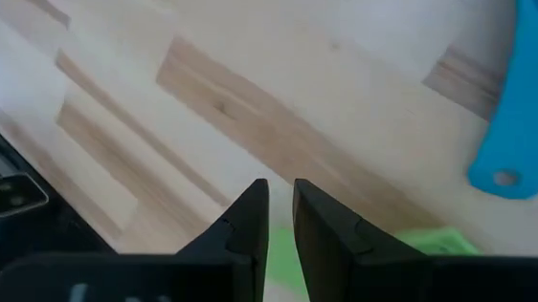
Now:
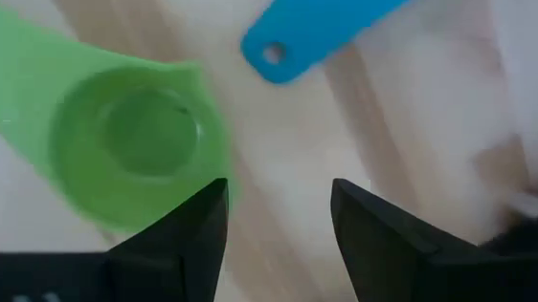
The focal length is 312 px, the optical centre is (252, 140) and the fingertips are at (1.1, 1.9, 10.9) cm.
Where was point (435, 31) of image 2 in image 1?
out of view
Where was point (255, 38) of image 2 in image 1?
[480, 169]
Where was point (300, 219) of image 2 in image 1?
out of view
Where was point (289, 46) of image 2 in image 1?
[520, 171]
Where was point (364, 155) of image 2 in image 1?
out of view
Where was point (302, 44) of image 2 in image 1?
[532, 169]
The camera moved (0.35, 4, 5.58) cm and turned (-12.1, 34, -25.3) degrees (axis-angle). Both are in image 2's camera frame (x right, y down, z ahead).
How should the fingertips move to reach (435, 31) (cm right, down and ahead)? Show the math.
Match in image 1: out of view, so can't triangulate
Depth by eye ≈ 13.9 cm
Right of the camera = (x - centre x) × depth / focal length = (435 - 252) × 13.9 / 312 = 8.2 cm
Down from the camera = (y - centre y) × depth / focal length = (31 - 140) × 13.9 / 312 = -4.9 cm
From the fingertips = (right, down, depth) - fingertips = (8.2, -4.9, 13.9) - (1.1, 1.9, 10.9) = (7.1, -6.8, 3.0) cm
Would the fingertips close on that exact spot? no
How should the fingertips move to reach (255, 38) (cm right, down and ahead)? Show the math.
Match in image 1: (480, 169)
Lens distortion: small
Corrected for the turn = (480, 169) rotated by (12.1, -34, 25.3) degrees = (253, 144)
Parallax in y = 144 - 38 = 106 px
Pixels from centre = 144 - 140 = 4 px
Depth = (focal length × move down - pixels from centre × move ahead) / parallax = (312 × 4 - 4 × 5.58) / 106 = (1248 - 22.32) / 106 = 1225.68 / 106 = 11.6 cm
Right of the camera = (x - centre x) × depth / focal length = (255 - 252) × 11.6 / 312 = 0.1 cm
Down from the camera = (y - centre y) × depth / focal length = (38 - 140) × 11.6 / 312 = -3.8 cm
From the fingertips = (right, down, depth) - fingertips = (0.1, -3.8, 11.6) - (1.1, 1.9, 10.9) = (-1.0, -5.7, 0.7) cm
Would the fingertips close on that exact spot? no
